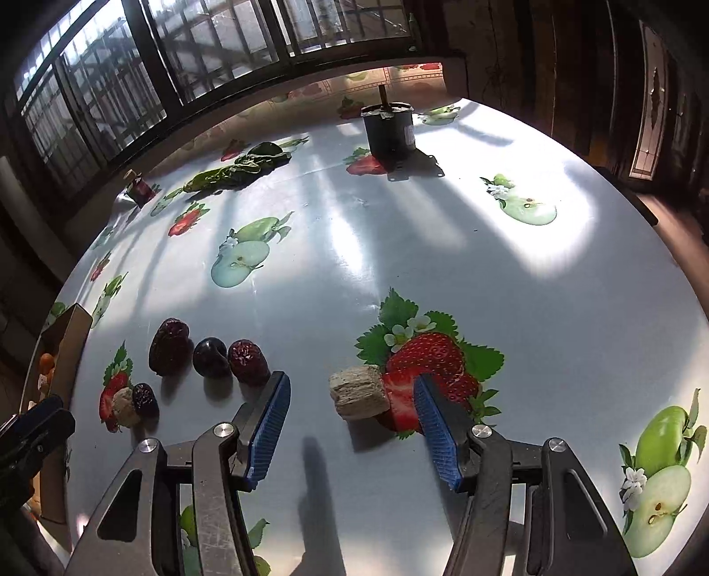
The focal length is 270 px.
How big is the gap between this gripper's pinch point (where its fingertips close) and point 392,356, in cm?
2.7

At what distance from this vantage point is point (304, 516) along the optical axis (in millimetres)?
102

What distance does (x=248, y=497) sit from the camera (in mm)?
111

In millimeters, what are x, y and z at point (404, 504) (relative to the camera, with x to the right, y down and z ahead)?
(25, 89, 97)

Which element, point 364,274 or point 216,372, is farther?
point 364,274

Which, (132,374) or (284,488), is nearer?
(284,488)

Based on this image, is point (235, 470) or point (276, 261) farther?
point (276, 261)

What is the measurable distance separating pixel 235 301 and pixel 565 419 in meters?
0.23

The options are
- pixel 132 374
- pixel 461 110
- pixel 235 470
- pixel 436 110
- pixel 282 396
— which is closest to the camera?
pixel 235 470

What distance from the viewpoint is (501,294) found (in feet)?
0.48

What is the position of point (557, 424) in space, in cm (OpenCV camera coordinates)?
(10.3, 5.9, 9.6)

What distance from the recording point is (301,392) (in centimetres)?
14.3

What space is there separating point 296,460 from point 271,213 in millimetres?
231

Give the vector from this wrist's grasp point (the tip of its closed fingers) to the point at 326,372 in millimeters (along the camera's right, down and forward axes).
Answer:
(-14, 0, 17)

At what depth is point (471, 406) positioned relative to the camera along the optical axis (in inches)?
4.58

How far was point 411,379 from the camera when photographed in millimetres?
133

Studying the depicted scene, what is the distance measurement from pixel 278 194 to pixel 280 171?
0.233 feet

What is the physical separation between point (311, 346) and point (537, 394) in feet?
0.42

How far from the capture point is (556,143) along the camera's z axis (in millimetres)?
168

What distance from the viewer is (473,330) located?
140mm

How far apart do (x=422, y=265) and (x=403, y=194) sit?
3.61 inches

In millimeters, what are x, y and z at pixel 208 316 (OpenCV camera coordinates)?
(-111, 8, 194)

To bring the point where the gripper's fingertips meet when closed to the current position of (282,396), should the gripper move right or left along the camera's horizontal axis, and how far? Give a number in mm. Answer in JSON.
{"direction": "left", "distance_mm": 29}

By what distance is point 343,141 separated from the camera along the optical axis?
349 millimetres

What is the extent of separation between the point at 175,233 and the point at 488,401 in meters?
0.39

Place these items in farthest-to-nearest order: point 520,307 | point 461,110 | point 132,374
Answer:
point 461,110 > point 132,374 > point 520,307

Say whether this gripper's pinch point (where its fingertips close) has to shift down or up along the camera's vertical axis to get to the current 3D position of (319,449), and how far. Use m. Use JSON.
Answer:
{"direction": "down", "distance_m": 0.035}
